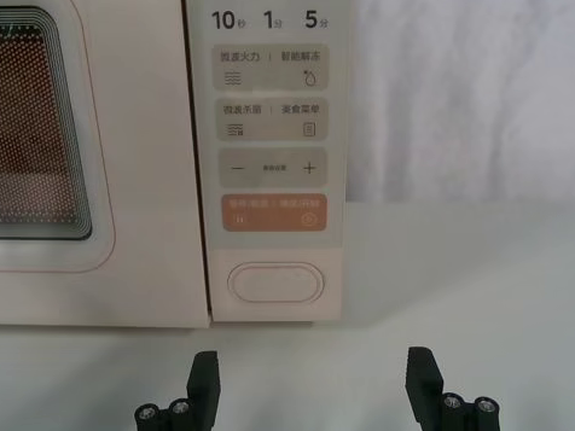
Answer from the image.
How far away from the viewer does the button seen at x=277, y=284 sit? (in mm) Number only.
287
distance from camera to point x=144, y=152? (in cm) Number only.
25.5
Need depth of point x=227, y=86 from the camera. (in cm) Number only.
23.9
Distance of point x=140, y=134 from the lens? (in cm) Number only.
25.1
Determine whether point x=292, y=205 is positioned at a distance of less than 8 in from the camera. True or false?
false
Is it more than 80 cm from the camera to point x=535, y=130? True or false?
false
